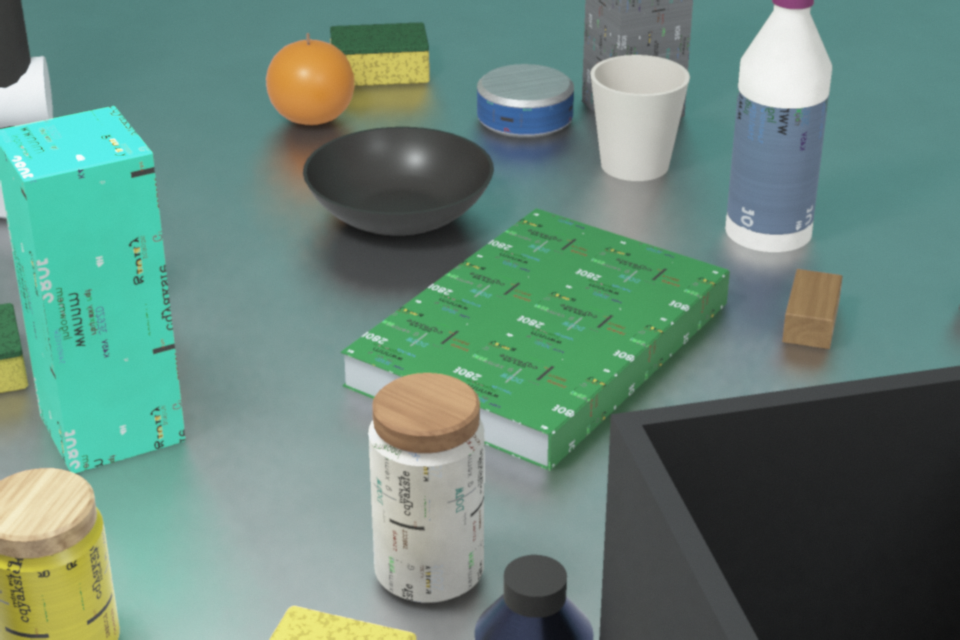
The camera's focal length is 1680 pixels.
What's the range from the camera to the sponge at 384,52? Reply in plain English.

From where the picture was taken, the sponge at 384,52 is about 1.53 metres away.

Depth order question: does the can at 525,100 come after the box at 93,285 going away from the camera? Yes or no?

yes

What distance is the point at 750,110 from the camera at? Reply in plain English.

From the lens, the point at 750,110 is about 1.24 metres away.

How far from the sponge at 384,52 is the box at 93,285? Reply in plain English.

The real-world distance between the box at 93,285 and the sponge at 384,52 is approximately 0.60 metres.

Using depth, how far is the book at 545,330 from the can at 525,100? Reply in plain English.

The can at 525,100 lies at a distance from the book at 545,330 of about 0.35 metres.

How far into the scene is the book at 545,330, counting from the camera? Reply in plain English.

The book at 545,330 has a depth from the camera of 1.14 metres.

